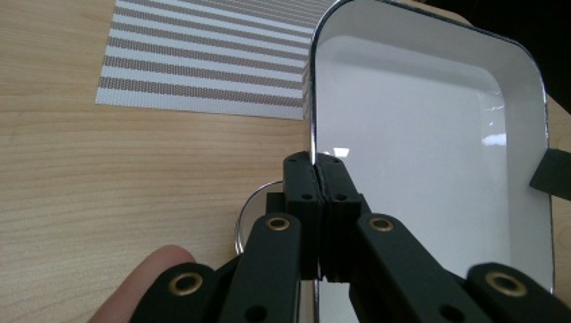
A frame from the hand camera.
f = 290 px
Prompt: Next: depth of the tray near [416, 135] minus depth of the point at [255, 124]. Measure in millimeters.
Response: -50

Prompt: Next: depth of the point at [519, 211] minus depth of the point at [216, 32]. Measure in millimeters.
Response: -102

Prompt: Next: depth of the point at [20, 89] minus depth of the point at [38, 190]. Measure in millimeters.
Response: 29

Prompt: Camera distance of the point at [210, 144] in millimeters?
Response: 187

